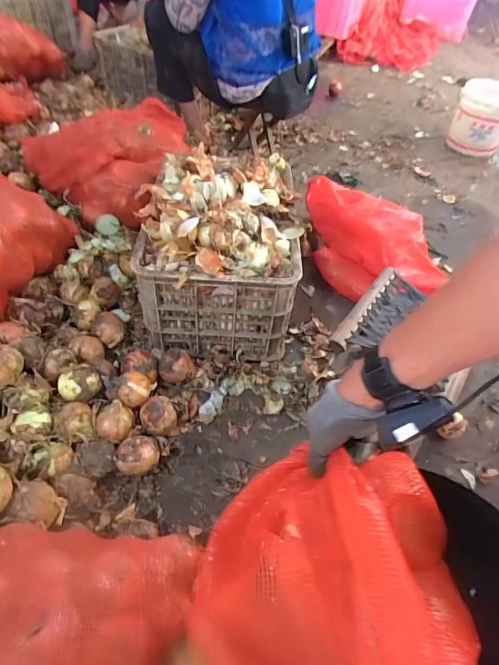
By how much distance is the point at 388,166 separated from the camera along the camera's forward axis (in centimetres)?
170.6

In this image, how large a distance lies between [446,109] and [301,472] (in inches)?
94.74

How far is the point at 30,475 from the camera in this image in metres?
0.732

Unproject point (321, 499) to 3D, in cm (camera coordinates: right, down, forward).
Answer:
(7.7, 18.0, 43.8)

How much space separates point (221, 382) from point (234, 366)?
1.95 inches

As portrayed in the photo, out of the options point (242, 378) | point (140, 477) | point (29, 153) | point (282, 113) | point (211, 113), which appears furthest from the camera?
point (211, 113)

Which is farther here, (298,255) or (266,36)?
(266,36)

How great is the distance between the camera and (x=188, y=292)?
2.824ft

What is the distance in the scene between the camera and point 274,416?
916 mm

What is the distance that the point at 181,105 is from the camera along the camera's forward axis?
169.4 cm

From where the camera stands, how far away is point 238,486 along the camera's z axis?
0.817 meters

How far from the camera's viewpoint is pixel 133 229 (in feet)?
3.985

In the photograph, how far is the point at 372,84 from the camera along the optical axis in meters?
2.343

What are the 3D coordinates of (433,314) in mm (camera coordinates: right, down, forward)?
(156, -15, 344)

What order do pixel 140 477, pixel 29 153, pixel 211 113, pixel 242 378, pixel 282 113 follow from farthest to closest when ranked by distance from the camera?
1. pixel 211 113
2. pixel 282 113
3. pixel 29 153
4. pixel 242 378
5. pixel 140 477

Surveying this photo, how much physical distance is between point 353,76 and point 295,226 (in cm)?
207.4

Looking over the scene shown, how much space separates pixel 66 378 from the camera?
2.685ft

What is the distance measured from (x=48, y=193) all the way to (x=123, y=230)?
322 mm

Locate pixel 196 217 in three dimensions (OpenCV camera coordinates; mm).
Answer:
(-112, -243, 860)

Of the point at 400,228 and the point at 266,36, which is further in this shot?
the point at 266,36

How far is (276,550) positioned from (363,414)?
0.545ft

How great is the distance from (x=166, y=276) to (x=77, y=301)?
0.382m

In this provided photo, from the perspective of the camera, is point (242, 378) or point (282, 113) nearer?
point (242, 378)
